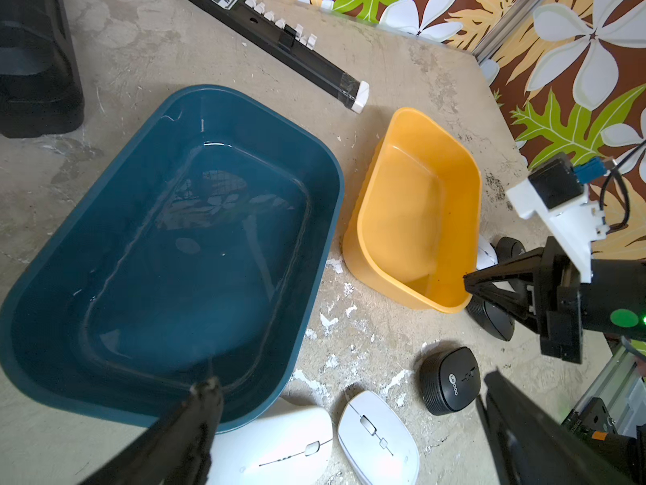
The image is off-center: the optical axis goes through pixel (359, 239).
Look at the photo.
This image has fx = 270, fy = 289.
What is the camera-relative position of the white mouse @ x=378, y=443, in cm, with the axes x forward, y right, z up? (24.9, 1.8, -17.7)
